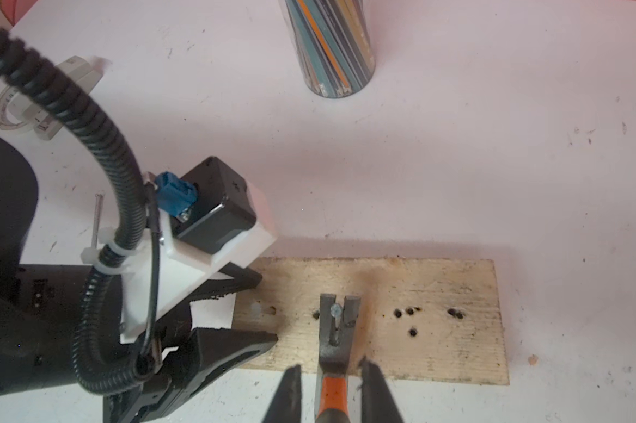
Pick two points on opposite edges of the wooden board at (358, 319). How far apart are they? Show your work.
Real size: about 19.9 cm
Opposite edges: (233, 317), (501, 322)
Apparent size = sqrt((501 - 233)^2 + (322 - 317)^2) = 268 px
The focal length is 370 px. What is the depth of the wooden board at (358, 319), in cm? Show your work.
Depth = focal length * real size / apparent size = 370 * 19.9 / 268 = 27.5 cm
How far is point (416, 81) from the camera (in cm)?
40.2
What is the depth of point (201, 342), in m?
0.21
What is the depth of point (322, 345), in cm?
25.8
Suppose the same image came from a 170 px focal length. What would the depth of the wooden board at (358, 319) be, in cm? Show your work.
Depth = focal length * real size / apparent size = 170 * 19.9 / 268 = 12.6 cm
